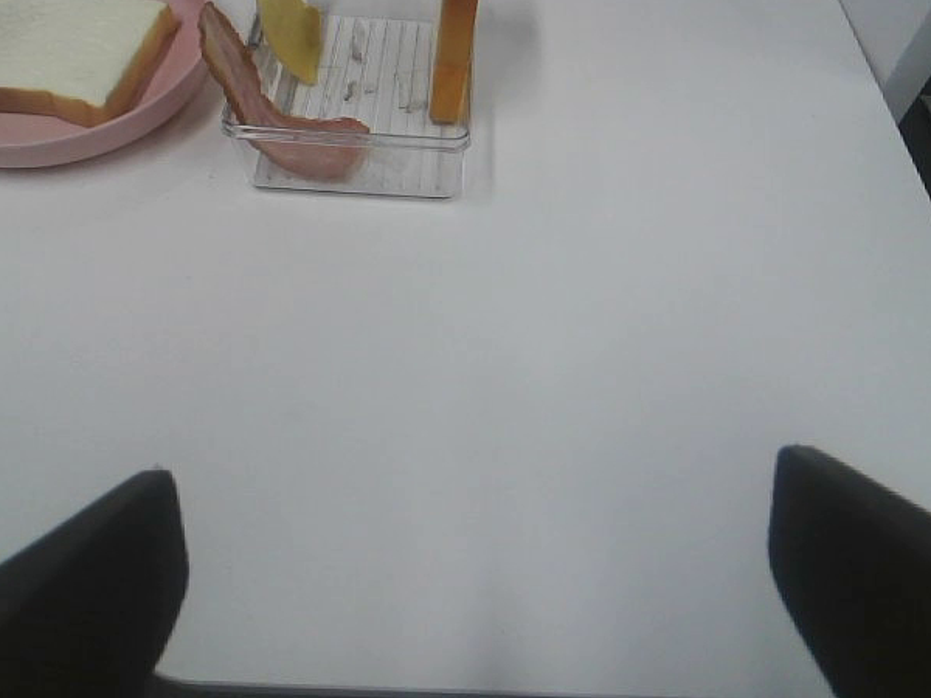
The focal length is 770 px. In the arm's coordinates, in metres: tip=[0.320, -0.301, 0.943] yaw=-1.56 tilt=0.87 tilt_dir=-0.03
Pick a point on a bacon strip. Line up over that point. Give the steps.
Bacon strip: at (227, 58)
Spot straight below the gripper: (426, 651)
Error right in the image ≈ -0.112 m
Error up in the image ≈ 0.283 m
Image right, in the arm's axes = (cos(yaw), sin(yaw)) = (cos(-1.56), sin(-1.56)) = (0.011, -1.000)
Image up, in the arm's axes = (-sin(yaw), cos(yaw)) = (1.000, 0.011)
Move = error right × image right + error up × image up = -0.112 × (0.011, -1.000) + 0.283 × (1.000, 0.011) = (0.282, 0.115) m
Goal = tip + move = (0.320, -0.301) + (0.282, 0.115) = (0.602, -0.186) m
Length of the move = √(0.282² + 0.115²) = 0.305 m
Lined up to begin with (within 0.02 m)? 0.305 ≥ 0.02, so no
